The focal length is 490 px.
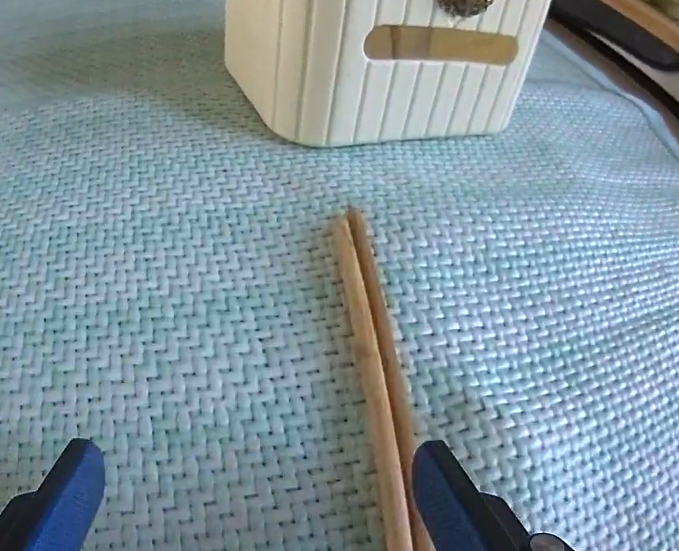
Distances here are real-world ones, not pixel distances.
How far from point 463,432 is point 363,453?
0.110ft

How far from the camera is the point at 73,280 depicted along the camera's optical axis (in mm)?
160

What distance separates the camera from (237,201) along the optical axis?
7.94 inches

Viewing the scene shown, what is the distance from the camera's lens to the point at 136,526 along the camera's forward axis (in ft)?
0.360

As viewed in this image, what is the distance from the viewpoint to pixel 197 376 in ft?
0.474

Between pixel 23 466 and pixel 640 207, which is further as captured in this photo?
pixel 640 207

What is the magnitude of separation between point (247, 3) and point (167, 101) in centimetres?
7.1

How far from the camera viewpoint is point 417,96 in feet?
0.766

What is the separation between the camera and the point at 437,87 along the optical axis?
234 millimetres

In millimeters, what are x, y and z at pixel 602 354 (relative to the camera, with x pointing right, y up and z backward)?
(112, -30, -182)

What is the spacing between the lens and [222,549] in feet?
0.363

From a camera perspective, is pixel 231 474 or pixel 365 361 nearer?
pixel 231 474

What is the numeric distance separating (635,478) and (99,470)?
178mm

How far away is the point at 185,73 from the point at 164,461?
0.241 m

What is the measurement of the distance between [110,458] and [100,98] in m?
0.211

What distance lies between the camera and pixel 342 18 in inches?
7.31

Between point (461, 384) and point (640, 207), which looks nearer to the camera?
point (461, 384)

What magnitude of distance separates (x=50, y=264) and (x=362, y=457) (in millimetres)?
133

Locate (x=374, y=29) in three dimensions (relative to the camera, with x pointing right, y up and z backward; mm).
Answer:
(19, 109, -197)

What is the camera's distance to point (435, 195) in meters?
0.221

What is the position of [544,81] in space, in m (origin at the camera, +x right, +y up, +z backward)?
(0.182, 0.167, -0.373)

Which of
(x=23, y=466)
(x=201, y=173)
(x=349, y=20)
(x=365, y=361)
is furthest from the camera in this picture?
(x=201, y=173)

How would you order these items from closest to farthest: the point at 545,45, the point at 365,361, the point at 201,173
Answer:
1. the point at 365,361
2. the point at 201,173
3. the point at 545,45
